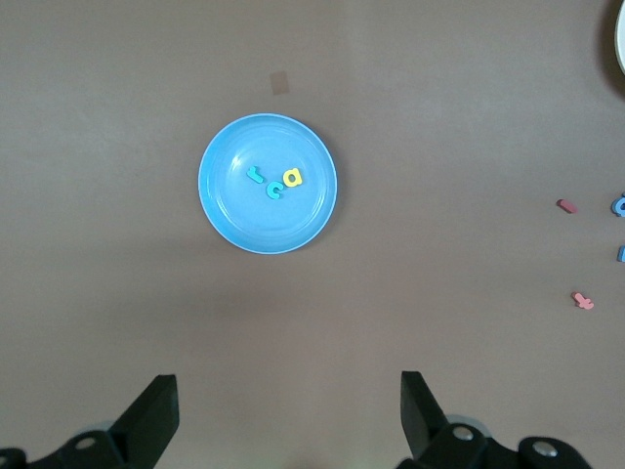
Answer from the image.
Operator: How far are you from the blue plate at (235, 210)? Measure from the fingertips. Report lengths in centimetres. Digits only.
Robot: 42.4
